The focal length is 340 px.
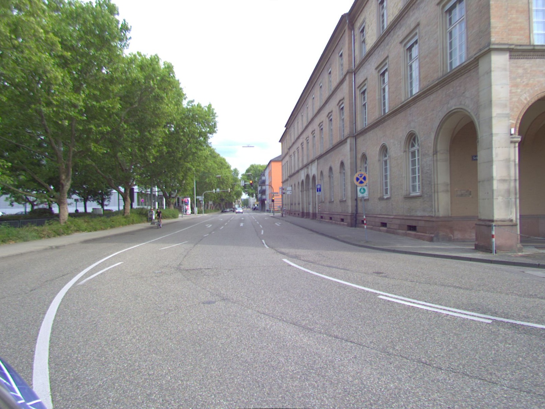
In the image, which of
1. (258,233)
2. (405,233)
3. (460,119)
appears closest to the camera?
(460,119)

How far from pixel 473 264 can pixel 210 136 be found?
31742 millimetres

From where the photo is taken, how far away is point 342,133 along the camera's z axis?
25.1 m

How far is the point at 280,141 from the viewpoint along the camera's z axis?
62691mm

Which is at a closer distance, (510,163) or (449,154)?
(510,163)

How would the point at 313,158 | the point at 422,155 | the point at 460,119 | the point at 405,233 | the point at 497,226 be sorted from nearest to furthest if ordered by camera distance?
the point at 497,226, the point at 460,119, the point at 422,155, the point at 405,233, the point at 313,158

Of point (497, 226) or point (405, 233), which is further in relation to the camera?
point (405, 233)

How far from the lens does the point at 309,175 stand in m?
36.3

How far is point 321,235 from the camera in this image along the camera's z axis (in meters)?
19.5

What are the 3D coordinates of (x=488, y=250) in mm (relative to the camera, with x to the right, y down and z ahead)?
(6491, 1346, 10113)

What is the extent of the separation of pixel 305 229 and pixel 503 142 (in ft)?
51.3

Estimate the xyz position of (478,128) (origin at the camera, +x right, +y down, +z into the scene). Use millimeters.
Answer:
(6479, -2327, 10609)

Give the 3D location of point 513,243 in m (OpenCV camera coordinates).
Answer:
(7.02, 1.10, 9.82)

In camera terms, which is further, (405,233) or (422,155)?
(405,233)

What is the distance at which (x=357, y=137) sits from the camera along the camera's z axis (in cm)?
2176

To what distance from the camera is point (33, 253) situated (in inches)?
529

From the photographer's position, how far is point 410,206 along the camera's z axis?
15.1m

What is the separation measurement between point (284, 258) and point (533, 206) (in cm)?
1034

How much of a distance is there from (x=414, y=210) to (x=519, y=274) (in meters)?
7.49

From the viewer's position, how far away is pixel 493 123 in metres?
9.93

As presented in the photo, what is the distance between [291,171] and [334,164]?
81.6ft

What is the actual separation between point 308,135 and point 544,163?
80.5 feet

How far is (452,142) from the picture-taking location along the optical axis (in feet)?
43.2
